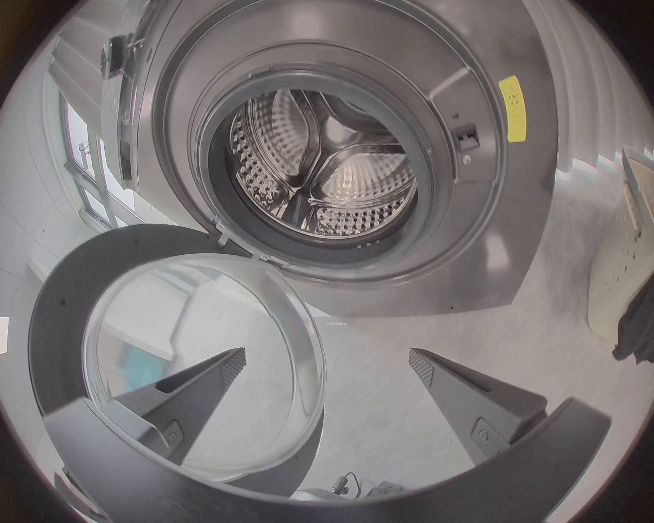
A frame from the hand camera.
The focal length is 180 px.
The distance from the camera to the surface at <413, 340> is eighteen inches.
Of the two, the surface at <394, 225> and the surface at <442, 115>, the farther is the surface at <394, 225>.
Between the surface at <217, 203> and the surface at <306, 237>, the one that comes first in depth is the surface at <217, 203>.
